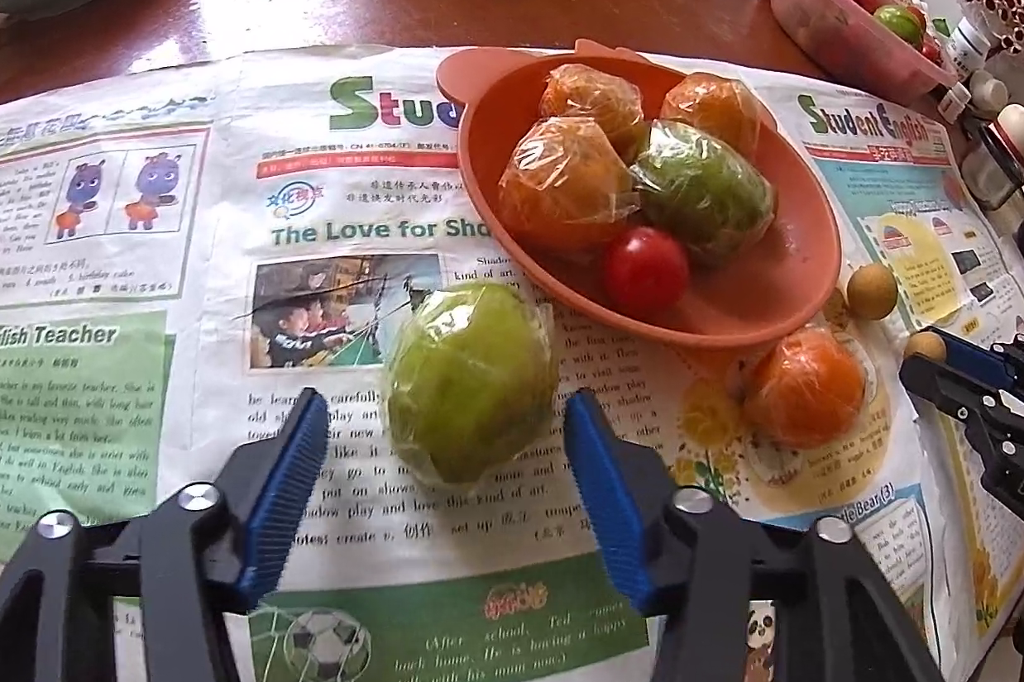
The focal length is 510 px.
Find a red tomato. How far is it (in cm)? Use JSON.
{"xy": [648, 270], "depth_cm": 14.0}
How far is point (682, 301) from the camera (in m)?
0.162
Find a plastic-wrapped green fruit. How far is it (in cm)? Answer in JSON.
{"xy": [473, 368], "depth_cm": 10.6}
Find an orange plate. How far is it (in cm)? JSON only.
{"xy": [772, 289], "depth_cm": 16.6}
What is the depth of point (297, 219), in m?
0.166
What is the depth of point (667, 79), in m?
0.202
